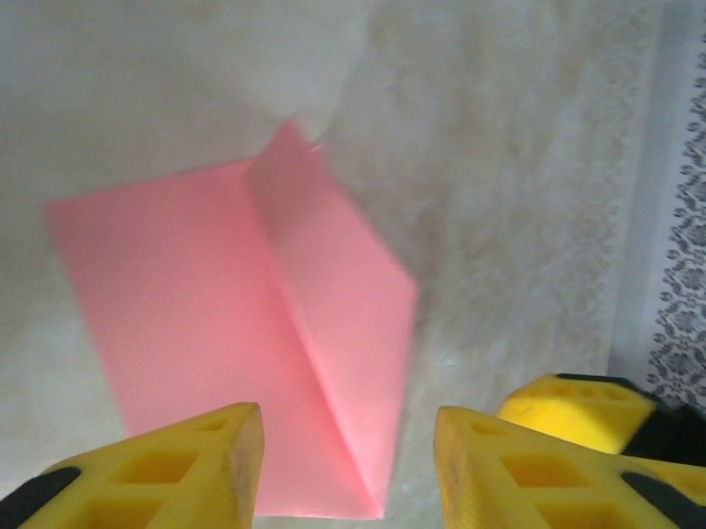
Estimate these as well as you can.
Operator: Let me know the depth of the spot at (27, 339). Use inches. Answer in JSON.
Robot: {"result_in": 4.4}
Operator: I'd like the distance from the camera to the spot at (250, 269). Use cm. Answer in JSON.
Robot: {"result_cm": 15.7}
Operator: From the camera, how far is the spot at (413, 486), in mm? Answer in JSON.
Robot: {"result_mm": 259}
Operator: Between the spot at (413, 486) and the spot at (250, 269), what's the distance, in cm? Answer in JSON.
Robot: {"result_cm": 18.2}
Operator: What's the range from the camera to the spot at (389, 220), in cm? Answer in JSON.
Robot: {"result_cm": 21.0}
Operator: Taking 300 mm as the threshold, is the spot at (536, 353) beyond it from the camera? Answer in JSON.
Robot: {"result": true}
